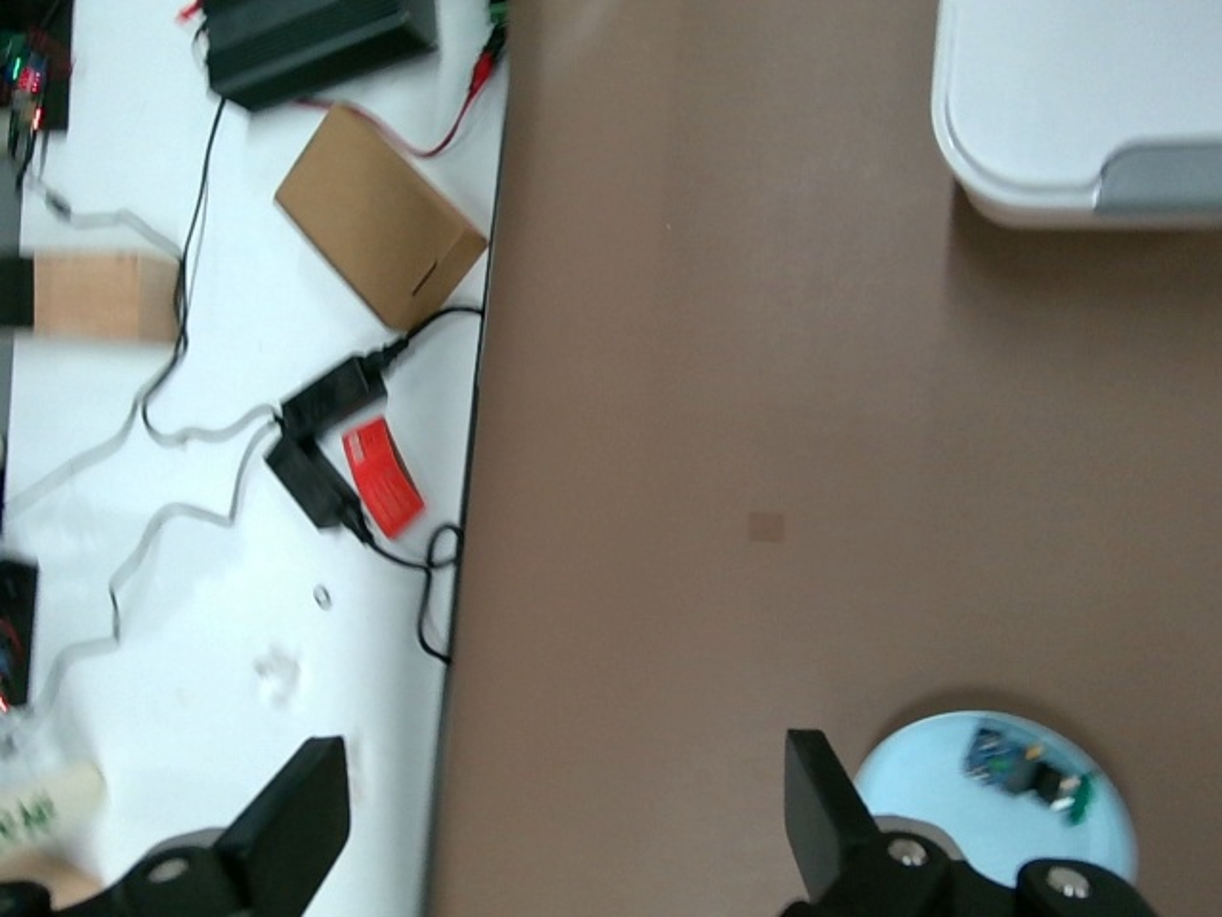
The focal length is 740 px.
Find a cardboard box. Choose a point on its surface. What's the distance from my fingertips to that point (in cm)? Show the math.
Where the fingertips would meet: at (570, 747), depth ≈ 16.4 cm
Cardboard box: at (379, 214), depth ≈ 69.1 cm
Ahead = object depth - fingertip depth = 69.1 - 16.4 = 52.7 cm
Right of the fingertips ≈ -21.3 cm
Down from the fingertips ≈ -29.9 cm
Straight-line distance = sqrt(ahead^2 + right^2 + down^2) = sqrt(52.7^2 + (-21.3)^2 + (-29.9)^2) = 64.2 cm
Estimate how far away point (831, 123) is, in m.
0.580
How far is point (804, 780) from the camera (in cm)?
13.3
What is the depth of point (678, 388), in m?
0.632
